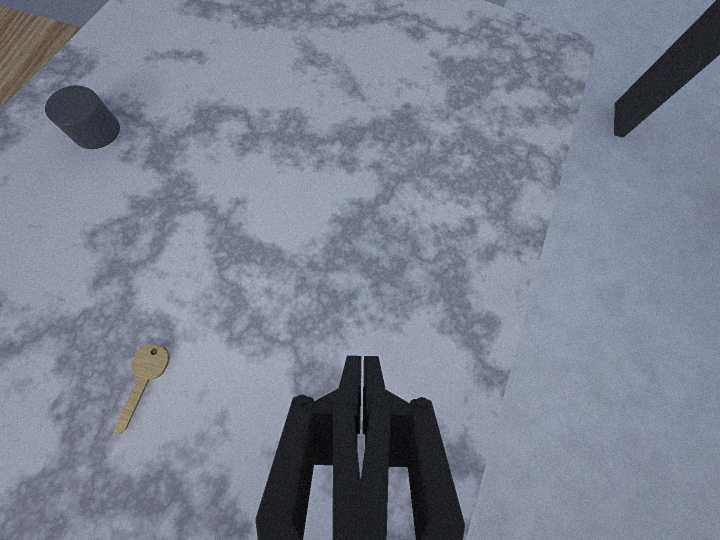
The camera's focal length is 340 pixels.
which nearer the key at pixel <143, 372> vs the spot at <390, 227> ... key at pixel <143, 372>
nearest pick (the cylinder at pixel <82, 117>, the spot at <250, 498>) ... spot at <250, 498>
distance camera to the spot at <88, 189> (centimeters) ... 24.3
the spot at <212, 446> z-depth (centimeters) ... 19.7
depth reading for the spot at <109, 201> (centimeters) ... 24.1
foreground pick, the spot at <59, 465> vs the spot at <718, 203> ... spot at <59, 465>
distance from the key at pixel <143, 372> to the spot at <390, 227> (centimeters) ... 18.3
